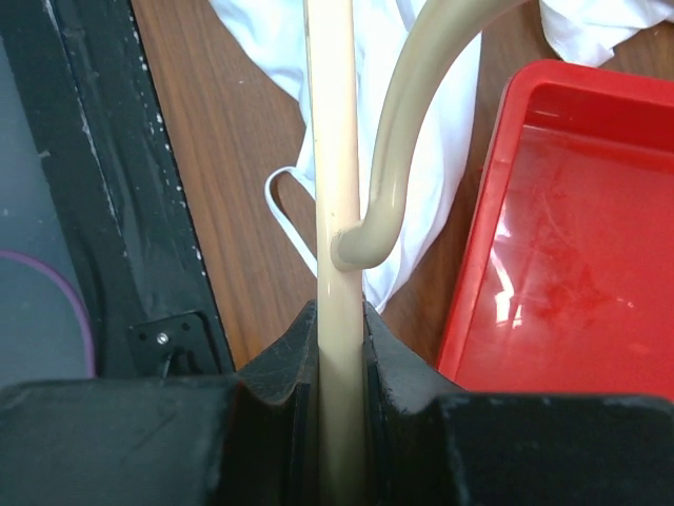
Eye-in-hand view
The spot at x=141, y=361 is farther from the camera than the spot at x=314, y=97 by 0.246 metres.
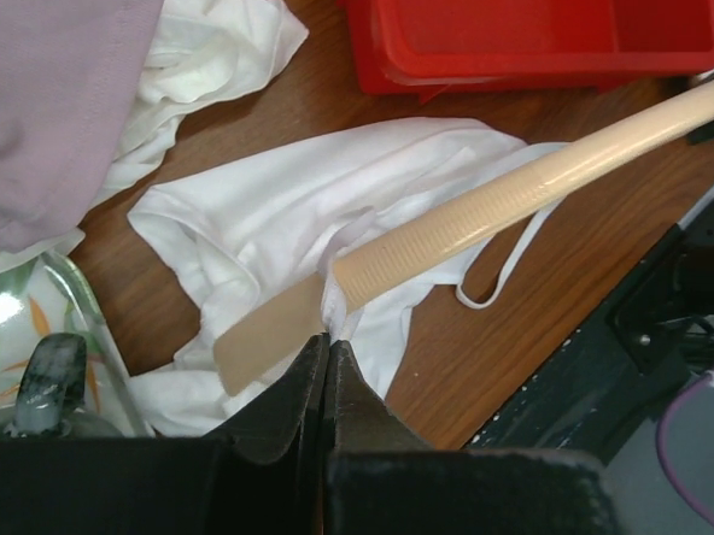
The spot at x=386, y=31 is farther from the camera than the spot at x=21, y=72 by 0.054 metres.
